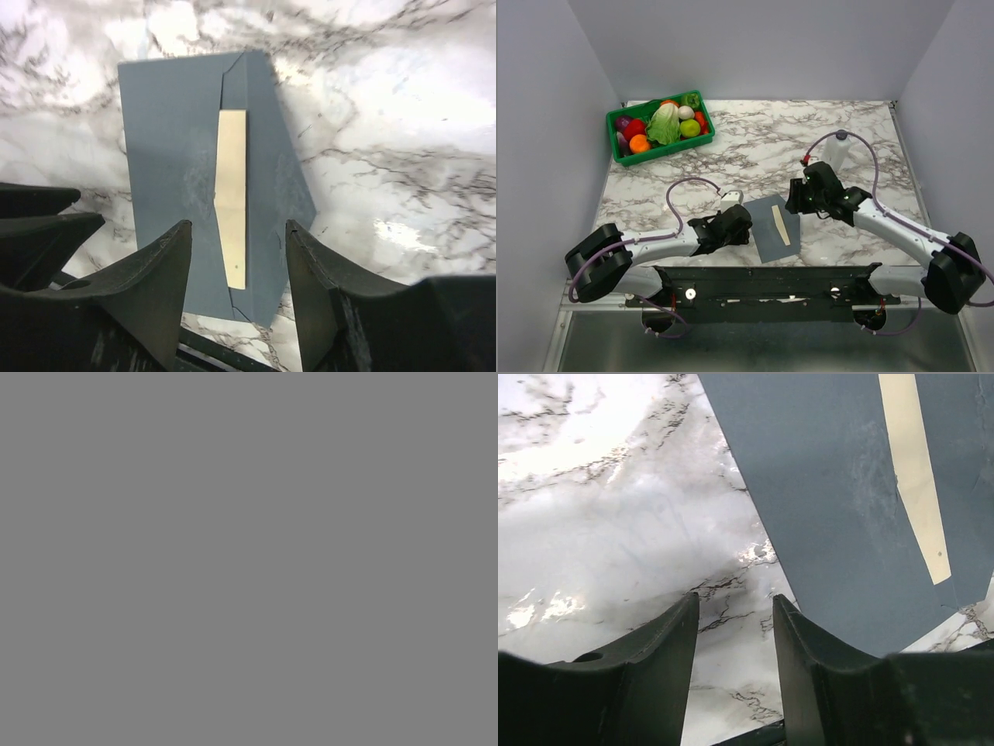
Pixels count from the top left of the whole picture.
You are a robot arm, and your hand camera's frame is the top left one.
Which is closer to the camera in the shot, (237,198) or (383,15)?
(383,15)

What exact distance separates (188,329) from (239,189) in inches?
5.85

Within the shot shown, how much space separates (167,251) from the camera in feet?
0.347

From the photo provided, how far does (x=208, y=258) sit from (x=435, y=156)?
18.7 centimetres

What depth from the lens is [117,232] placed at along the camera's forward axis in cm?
28.5

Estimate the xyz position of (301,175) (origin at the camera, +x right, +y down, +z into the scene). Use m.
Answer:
(0.038, -0.009, 0.223)

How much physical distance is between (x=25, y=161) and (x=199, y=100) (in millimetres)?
200

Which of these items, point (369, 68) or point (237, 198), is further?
point (237, 198)

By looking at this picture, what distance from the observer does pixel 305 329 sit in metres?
0.098

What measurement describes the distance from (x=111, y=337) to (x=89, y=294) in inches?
0.44

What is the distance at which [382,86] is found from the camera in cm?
19.7

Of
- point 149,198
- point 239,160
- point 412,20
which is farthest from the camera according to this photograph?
point 149,198

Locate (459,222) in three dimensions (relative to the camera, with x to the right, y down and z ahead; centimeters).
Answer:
(14.0, 2.3, 20.1)

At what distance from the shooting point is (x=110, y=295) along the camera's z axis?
0.217 ft

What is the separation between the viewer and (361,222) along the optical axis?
0.220 m

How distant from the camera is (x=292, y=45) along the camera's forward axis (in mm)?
207

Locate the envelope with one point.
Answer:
(171, 155)

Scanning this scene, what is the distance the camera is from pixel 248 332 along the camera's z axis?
0.268m
